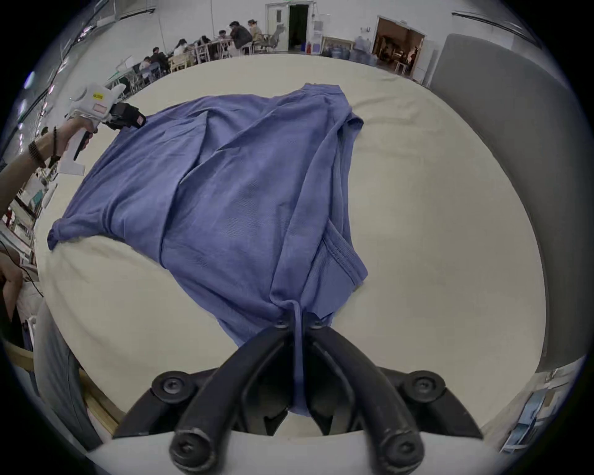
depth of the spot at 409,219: 6.3 inches.
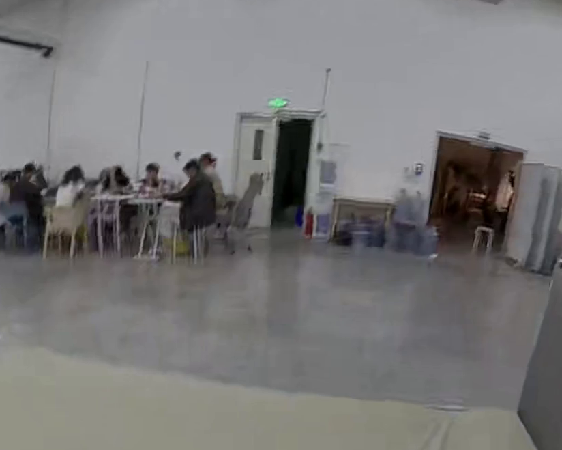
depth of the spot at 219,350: 101.0 inches.
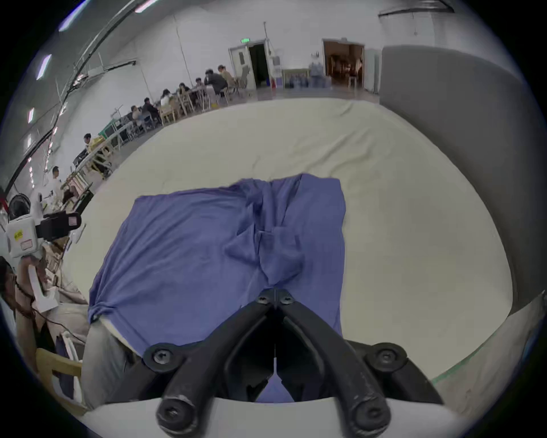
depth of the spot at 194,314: 8.1 inches.
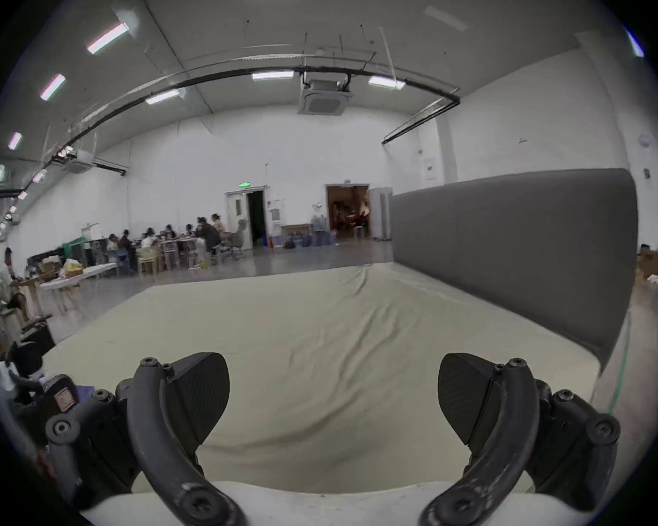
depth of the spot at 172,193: 231.6 inches.
